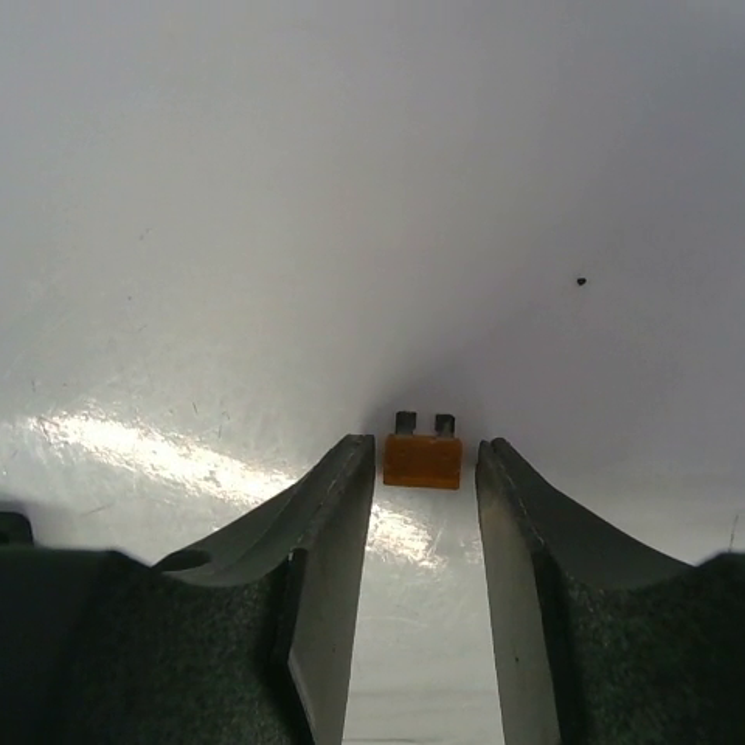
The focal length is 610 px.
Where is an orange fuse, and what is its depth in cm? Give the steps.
Position in the image: (422, 463)
Endpoints: (385, 447), (461, 453)
Span in pixels = √((461 − 385)² + (453 − 447)²) = 76 px
Physical span ≈ 1.8 cm
Distance = focal length × physical span / span in pixels = 610 × 1.8 / 76 = 14.4 cm
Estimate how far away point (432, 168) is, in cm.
13.1
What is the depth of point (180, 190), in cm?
13.3
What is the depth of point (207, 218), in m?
0.14
